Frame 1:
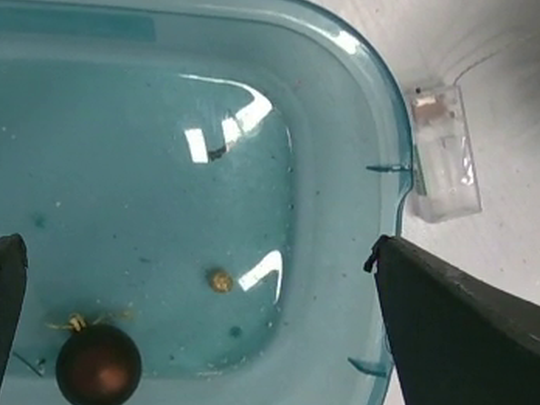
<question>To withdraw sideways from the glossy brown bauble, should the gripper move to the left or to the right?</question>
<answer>right</answer>
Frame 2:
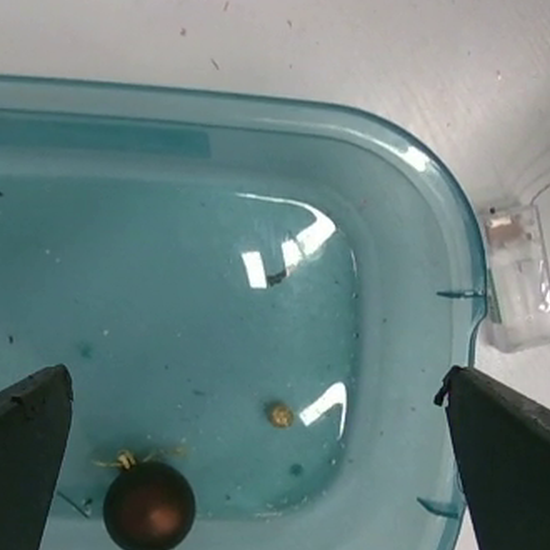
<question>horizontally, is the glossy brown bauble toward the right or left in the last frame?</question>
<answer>left</answer>
